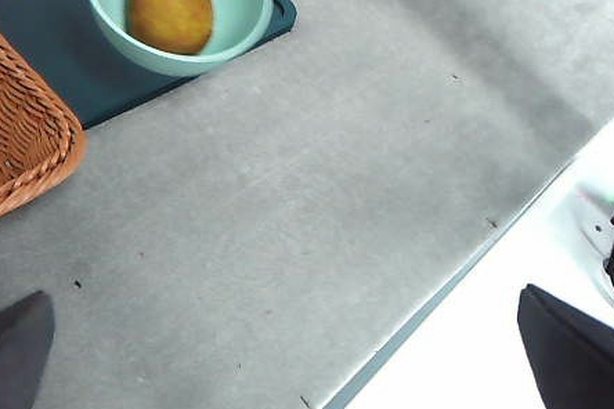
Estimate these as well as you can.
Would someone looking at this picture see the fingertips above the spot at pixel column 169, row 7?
no
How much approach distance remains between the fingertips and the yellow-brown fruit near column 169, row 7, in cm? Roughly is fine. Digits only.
38
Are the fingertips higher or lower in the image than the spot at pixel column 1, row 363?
higher
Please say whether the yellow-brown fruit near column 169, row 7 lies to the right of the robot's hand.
no
